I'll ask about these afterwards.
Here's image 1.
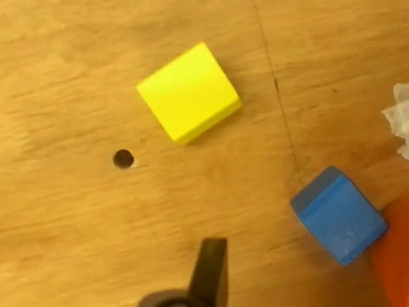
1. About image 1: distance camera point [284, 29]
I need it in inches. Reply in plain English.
Roughly 9.9 inches.
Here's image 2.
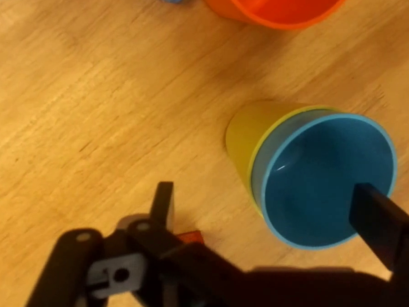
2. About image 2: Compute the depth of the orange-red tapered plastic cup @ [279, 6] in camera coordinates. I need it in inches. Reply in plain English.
Its depth is about 8.4 inches.
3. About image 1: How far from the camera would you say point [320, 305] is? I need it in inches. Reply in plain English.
Roughly 10.5 inches.
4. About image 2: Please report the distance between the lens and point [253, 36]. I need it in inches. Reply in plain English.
9.7 inches, roughly.
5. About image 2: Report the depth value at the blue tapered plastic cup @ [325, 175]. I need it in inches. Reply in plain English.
The depth is 9.1 inches.
